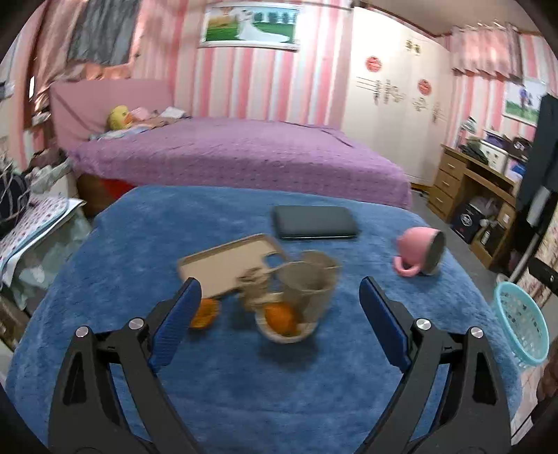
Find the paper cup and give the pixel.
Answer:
(307,290)

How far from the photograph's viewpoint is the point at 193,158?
0.896 m

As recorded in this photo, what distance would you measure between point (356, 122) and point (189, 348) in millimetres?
2433

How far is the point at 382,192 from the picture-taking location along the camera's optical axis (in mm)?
1002

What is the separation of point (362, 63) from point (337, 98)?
1.938ft

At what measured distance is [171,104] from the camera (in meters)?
2.310

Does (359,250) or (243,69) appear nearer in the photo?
(359,250)

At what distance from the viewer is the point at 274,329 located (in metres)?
0.188

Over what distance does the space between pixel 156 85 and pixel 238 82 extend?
1053 millimetres

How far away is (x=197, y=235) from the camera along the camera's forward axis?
31.7 cm

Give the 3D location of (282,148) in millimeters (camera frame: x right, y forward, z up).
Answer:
(15, 1018, 365)

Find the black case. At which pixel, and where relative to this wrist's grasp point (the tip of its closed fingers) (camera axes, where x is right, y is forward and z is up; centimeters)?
[314, 227], offset (5.9, 23.0, 2.7)

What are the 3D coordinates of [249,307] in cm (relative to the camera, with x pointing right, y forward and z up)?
(-3.2, 21.6, -9.0)

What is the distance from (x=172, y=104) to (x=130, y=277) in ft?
9.778

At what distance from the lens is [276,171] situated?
950 millimetres

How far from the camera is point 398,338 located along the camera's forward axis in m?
0.064

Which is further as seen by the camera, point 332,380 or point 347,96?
point 347,96

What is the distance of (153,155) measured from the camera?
2.891ft

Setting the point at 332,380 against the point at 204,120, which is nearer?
the point at 332,380

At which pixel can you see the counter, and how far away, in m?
(244, 384), 0.150 m

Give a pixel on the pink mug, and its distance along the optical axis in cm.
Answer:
[422,255], 27.7 cm
